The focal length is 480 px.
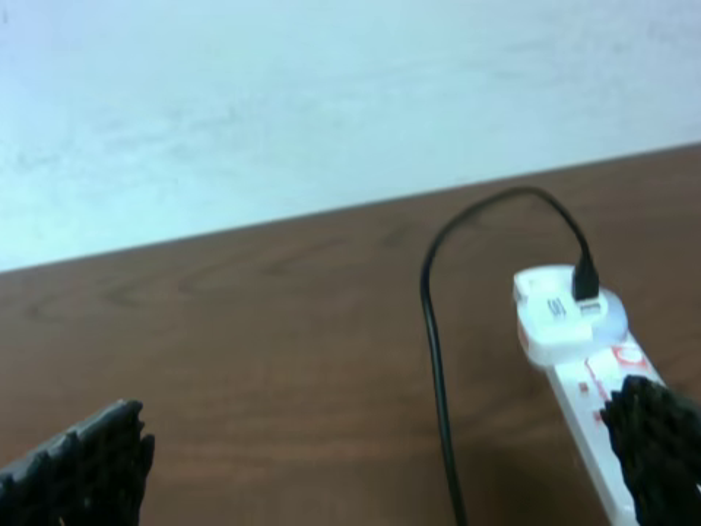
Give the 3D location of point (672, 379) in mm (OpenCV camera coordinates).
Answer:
(226, 81, 324)

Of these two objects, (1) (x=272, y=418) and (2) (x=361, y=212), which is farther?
(2) (x=361, y=212)

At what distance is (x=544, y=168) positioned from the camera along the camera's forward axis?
0.579m

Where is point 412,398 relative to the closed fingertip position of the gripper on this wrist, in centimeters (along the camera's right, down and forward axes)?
(4.6, 6.9, 26.7)

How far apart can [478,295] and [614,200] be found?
0.202 meters

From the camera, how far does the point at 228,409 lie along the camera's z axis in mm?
393

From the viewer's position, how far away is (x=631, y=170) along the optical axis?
53.5 cm

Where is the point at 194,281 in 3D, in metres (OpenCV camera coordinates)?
(-0.180, 0.021, 0.555)

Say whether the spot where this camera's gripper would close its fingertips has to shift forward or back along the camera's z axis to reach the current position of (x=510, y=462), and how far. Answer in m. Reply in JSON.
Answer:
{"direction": "forward", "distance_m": 0.210}

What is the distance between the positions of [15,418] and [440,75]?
0.542 metres

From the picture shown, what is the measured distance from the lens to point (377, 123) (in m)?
0.547

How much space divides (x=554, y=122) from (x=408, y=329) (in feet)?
1.036

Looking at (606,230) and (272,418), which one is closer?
(272,418)

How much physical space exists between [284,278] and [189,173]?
19.1 centimetres

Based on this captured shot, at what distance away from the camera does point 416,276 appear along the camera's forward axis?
1.549 feet

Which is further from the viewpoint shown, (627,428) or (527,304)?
(527,304)

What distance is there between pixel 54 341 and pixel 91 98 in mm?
271

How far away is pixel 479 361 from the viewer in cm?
37.4

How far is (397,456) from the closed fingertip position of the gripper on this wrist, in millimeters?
254

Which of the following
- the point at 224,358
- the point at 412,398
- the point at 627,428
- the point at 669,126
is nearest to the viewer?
the point at 627,428

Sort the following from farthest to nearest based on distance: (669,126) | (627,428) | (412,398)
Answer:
(669,126) → (412,398) → (627,428)

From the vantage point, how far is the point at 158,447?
0.379 metres

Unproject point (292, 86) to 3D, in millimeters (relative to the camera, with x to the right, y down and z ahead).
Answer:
(-63, -194, 523)

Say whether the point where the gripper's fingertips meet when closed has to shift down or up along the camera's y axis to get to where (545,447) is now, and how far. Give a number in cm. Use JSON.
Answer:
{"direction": "down", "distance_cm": 8.7}

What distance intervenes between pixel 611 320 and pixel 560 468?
0.100 meters

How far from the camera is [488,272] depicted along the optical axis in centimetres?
45.4

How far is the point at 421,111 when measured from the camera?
1.766 feet
